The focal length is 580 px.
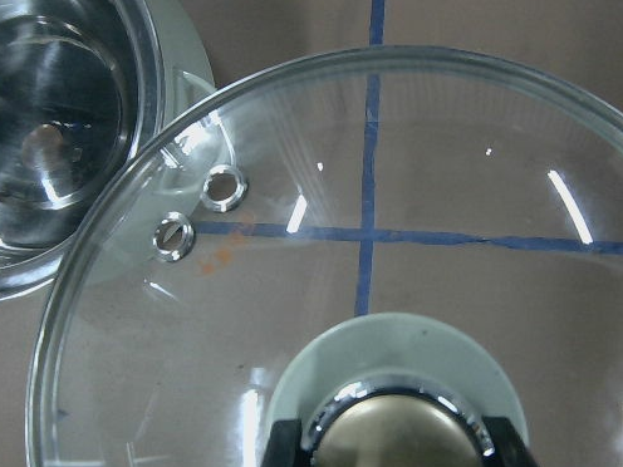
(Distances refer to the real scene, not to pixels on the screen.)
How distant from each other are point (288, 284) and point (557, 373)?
233mm

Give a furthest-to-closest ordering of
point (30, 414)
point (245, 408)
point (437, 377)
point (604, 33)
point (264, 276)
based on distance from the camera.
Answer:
point (604, 33) > point (264, 276) > point (245, 408) > point (30, 414) > point (437, 377)

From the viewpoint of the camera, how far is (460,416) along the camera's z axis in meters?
0.125

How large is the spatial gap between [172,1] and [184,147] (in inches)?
7.84

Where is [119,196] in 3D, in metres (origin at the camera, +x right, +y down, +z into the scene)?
(-0.065, -0.013, 0.205)

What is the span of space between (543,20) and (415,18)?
3.74 inches

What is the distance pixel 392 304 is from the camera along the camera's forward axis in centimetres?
44.5

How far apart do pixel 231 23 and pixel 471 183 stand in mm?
216

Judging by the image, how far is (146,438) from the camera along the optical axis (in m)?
0.223

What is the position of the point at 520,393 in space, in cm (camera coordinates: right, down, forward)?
(16.2, 12.4, 44.3)

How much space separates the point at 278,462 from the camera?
0.133m

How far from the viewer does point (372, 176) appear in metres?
0.436

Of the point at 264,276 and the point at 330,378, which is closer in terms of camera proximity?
the point at 330,378

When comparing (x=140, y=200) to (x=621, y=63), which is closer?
(x=140, y=200)

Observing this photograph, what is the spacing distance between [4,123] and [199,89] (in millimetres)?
171

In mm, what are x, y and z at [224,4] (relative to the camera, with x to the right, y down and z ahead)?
(-65, -171, 443)

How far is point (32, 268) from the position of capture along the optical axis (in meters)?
0.332

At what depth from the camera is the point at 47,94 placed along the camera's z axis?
41.6 cm

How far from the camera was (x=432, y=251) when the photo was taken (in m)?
0.442

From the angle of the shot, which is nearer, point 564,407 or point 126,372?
point 126,372

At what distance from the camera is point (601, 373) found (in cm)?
43.7

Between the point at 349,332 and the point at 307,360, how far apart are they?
13mm

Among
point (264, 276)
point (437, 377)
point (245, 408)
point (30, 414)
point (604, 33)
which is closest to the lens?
point (437, 377)
